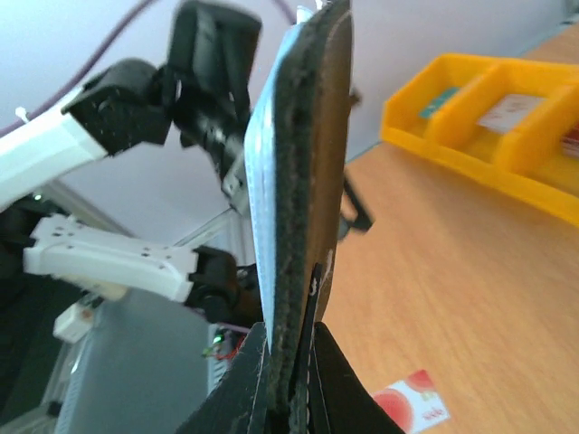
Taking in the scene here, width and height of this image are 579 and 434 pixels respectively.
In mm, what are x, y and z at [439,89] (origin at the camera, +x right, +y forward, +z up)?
(277, 642, 228)

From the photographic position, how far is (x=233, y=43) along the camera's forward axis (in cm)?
27.8

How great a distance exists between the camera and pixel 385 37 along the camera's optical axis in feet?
2.100

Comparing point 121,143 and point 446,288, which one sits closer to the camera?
point 121,143

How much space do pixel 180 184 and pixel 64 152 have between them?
0.439 metres

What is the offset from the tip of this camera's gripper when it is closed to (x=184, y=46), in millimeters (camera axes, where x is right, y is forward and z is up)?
(-84, 192, 170)

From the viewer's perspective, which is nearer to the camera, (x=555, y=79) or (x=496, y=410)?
(x=496, y=410)

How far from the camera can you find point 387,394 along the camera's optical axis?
0.400 m

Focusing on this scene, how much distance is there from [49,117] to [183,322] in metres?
0.457

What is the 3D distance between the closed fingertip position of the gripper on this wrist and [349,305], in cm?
42.4

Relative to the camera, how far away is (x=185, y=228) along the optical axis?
841mm

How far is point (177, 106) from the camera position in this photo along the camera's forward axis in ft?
1.073

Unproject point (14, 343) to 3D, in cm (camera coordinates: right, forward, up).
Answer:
(-228.4, 294.5, -107.8)

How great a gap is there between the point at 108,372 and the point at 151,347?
0.114 m

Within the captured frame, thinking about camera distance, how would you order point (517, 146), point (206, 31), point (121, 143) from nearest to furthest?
1. point (206, 31)
2. point (121, 143)
3. point (517, 146)

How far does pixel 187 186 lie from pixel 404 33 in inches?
20.56

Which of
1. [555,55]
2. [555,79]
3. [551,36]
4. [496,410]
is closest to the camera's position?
[496,410]

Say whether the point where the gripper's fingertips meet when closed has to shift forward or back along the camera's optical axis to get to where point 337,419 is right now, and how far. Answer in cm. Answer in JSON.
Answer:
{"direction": "back", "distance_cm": 4.3}

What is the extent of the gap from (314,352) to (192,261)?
437mm

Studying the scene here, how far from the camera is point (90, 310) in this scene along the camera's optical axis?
2.806 feet

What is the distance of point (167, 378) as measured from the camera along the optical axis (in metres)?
0.597

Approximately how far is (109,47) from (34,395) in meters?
2.620

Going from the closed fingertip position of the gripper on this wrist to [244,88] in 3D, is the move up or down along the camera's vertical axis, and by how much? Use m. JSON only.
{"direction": "up", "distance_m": 0.142}

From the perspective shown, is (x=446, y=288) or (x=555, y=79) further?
(x=555, y=79)

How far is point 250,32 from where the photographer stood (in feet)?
0.912

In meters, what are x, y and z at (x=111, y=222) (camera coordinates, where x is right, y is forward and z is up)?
(-0.390, 0.787, -0.019)

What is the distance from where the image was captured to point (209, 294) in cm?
47.7
